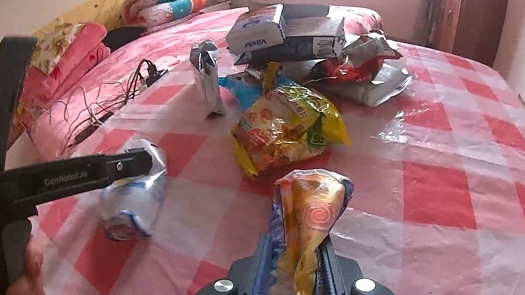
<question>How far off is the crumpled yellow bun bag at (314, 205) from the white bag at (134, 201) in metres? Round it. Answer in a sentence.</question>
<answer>Measured point to point, the white bag at (134, 201) and the crumpled yellow bun bag at (314, 205) are 0.12 m apart.</answer>
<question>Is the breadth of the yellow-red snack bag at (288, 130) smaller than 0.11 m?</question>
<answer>yes</answer>
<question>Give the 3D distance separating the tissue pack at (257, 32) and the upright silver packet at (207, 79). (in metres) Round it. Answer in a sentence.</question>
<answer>The vector from the tissue pack to the upright silver packet has a length of 0.06 m.</answer>
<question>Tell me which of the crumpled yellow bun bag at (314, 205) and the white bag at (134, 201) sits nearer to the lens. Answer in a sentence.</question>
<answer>Weighing the crumpled yellow bun bag at (314, 205) against the white bag at (134, 201) for camera distance, the nearer is the crumpled yellow bun bag.</answer>
